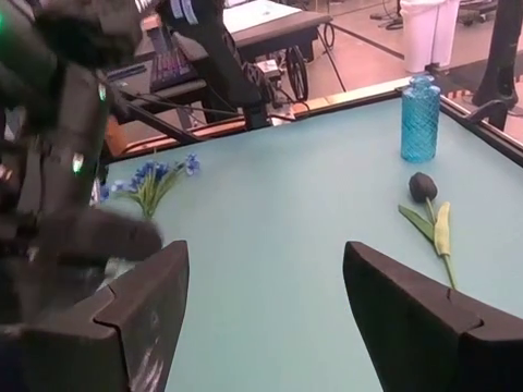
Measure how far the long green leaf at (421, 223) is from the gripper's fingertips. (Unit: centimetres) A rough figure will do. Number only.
44

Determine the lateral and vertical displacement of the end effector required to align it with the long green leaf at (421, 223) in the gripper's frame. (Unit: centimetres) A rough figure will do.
right 24, down 14

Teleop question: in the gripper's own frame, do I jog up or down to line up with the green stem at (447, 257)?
down

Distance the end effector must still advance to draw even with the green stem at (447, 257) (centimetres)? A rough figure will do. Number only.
28

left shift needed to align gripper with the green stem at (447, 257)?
No

